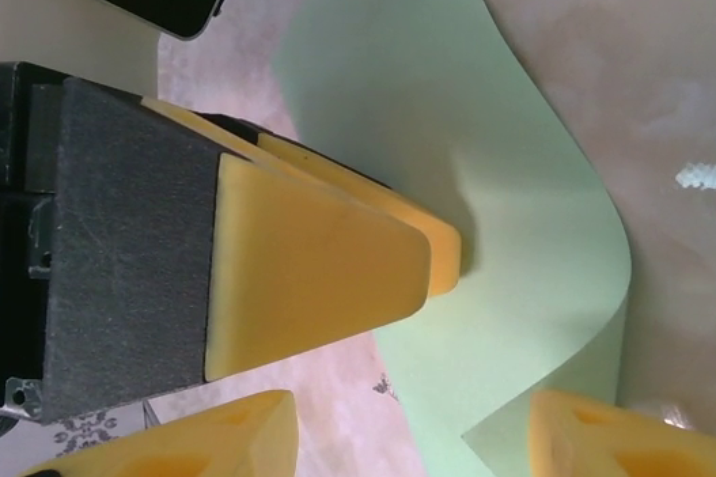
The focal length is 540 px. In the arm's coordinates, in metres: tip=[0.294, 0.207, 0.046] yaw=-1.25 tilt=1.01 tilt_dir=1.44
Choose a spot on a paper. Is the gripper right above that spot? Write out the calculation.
Paper: pixel (405, 86)
Spot straight below the gripper: (554, 371)
Gap right in the image ≈ -0.051 m
Gap up in the image ≈ 0.068 m
Image right, in the arm's axes = (cos(yaw), sin(yaw)) = (cos(-1.25), sin(-1.25)) = (0.315, -0.949)
Image up, in the arm's axes = (-sin(yaw), cos(yaw)) = (0.949, 0.315)
Move = gap right × image right + gap up × image up = -0.051 × (0.315, -0.949) + 0.068 × (0.949, 0.315) = (0.048, 0.070) m
Goal = tip + move = (0.294, 0.207) + (0.048, 0.070) = (0.342, 0.277) m
Distance to move = √(0.048² + 0.070²) = 0.085 m
Lined up (within 0.02 m)? 0.085 ≥ 0.02, so no
